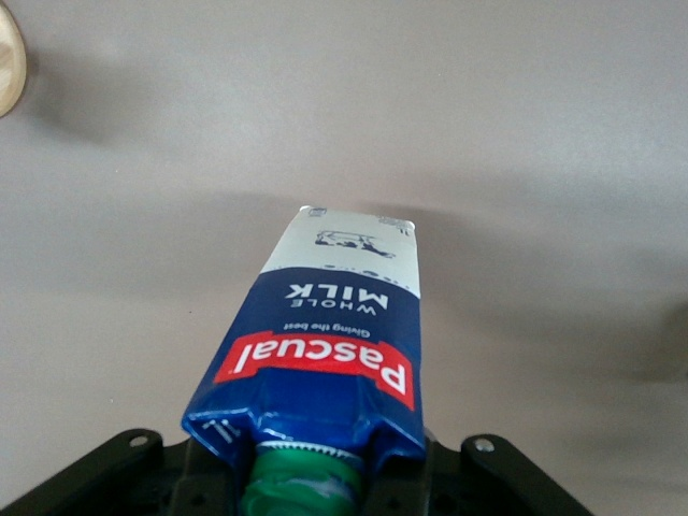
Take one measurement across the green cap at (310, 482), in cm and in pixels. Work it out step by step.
Real span ≈ 2.6 cm
Edge pixels: (249, 482), (361, 482)
Span in pixels = 361 − 249 = 112 px
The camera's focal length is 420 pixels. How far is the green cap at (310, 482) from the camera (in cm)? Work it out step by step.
Distance = focal length × real span / span in pixels = 420 × 2.6 / 112 = 9.8 cm
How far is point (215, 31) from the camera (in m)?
0.38
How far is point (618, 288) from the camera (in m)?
0.42
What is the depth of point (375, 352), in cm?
11.1
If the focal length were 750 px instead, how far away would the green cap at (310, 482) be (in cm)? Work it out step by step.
Distance = focal length × real span / span in pixels = 750 × 2.6 / 112 = 17.4 cm
